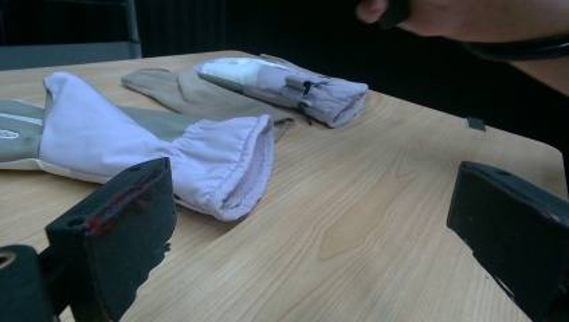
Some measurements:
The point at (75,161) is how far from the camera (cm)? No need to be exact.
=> 18 centimetres.
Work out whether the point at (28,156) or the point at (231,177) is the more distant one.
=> The point at (28,156).
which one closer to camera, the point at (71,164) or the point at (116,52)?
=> The point at (71,164).
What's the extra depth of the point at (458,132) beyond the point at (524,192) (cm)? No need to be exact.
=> 30 centimetres.
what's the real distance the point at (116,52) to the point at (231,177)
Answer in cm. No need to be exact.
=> 76 centimetres.
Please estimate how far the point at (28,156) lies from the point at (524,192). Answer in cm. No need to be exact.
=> 26 centimetres.
